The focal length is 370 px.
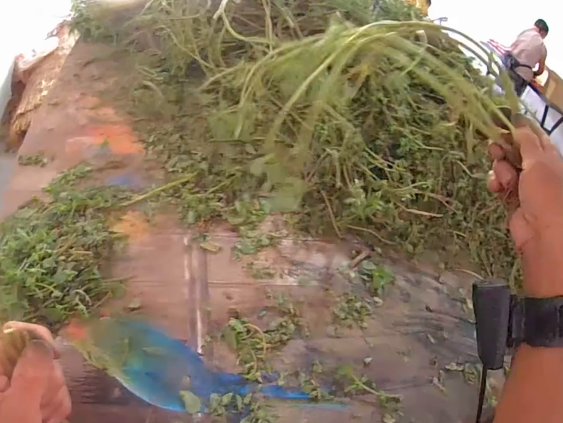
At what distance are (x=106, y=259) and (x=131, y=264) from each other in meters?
0.03

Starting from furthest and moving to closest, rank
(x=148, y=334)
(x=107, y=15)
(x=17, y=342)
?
(x=107, y=15) → (x=148, y=334) → (x=17, y=342)

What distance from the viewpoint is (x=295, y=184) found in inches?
18.71

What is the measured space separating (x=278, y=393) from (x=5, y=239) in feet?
1.03

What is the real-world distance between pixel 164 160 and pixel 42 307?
0.796ft

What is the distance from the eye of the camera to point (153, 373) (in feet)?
0.90

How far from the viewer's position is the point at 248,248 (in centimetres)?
40.0

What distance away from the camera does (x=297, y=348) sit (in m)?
0.33

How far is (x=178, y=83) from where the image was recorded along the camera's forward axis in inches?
21.89

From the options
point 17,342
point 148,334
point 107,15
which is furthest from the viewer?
point 107,15

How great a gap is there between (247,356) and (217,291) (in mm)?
73

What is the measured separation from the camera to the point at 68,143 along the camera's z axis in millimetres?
437

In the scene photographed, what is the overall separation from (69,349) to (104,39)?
642 mm

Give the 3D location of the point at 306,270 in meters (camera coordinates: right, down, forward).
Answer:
(0.029, 0.063, 0.405)

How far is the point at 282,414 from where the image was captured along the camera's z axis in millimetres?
287

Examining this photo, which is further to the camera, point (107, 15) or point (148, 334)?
point (107, 15)

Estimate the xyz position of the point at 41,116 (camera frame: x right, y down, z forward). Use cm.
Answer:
(-35.2, -16.0, 47.0)

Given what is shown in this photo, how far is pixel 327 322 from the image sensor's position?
0.37m

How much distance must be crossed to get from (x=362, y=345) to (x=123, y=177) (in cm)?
33.2

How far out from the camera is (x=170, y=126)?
497 mm

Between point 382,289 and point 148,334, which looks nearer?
point 148,334

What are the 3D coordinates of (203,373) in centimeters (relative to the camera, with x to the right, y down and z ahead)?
(-6.2, 13.7, 29.0)
